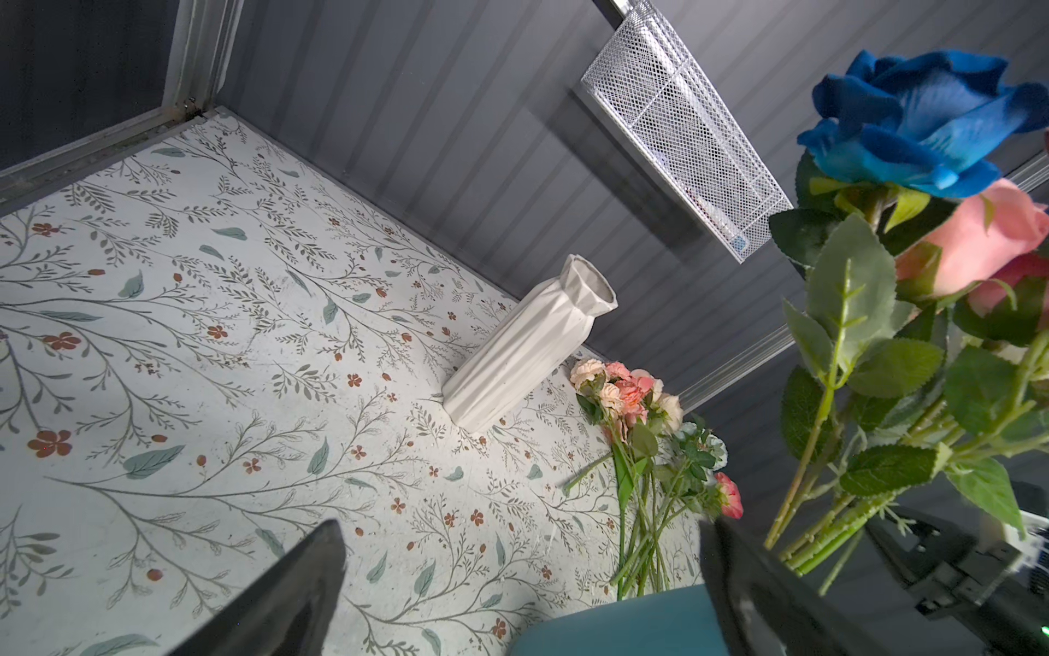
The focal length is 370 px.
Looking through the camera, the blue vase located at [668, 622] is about 10.0 in away.
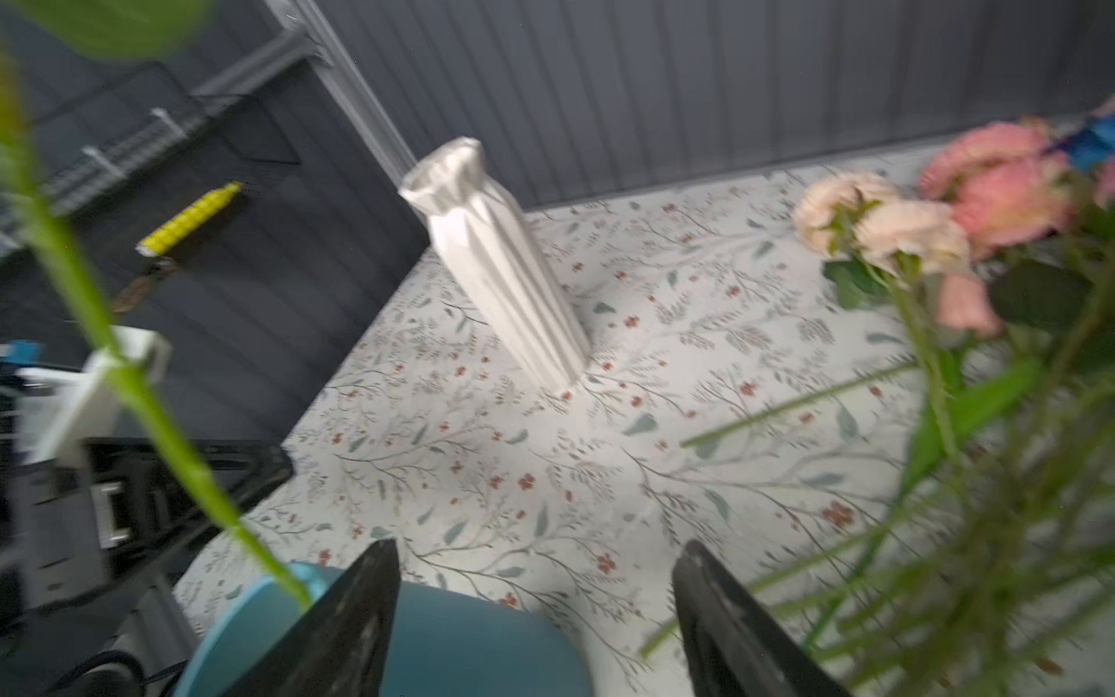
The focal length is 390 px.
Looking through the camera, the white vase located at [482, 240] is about 12.3 in away.
